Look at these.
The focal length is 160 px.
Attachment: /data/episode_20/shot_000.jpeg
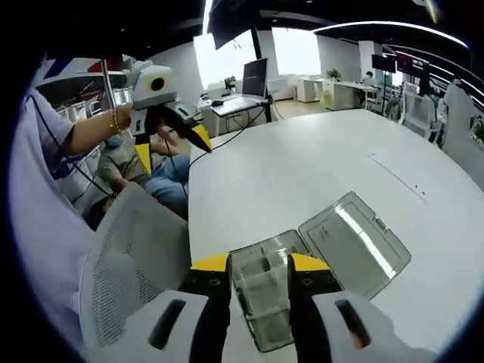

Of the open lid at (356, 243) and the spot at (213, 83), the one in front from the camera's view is the open lid at (356, 243).
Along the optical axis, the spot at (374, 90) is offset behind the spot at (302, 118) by 1.6 m.
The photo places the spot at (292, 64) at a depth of 3.7 m.
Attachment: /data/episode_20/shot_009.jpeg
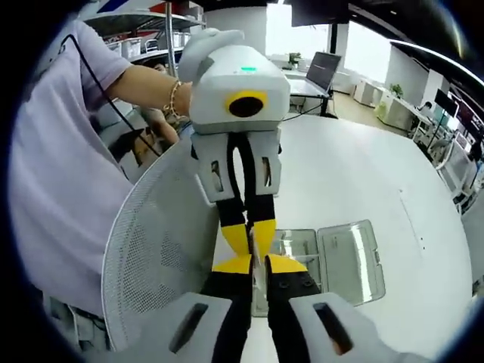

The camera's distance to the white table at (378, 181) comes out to 0.4 m.
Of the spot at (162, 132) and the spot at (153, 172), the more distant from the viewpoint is the spot at (162, 132).
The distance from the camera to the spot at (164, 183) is 0.3 m.
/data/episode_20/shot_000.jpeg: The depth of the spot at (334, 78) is 3.2 m.
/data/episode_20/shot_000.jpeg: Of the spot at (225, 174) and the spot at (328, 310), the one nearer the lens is the spot at (328, 310).
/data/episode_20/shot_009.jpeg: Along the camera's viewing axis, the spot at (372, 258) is 0.2 m out.
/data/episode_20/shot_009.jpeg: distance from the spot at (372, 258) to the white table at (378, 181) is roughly 0.3 m
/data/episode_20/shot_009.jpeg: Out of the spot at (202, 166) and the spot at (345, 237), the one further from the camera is the spot at (345, 237).
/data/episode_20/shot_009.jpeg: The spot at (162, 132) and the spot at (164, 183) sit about 0.9 m from each other.
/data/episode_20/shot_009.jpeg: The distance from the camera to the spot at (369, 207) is 0.4 m.
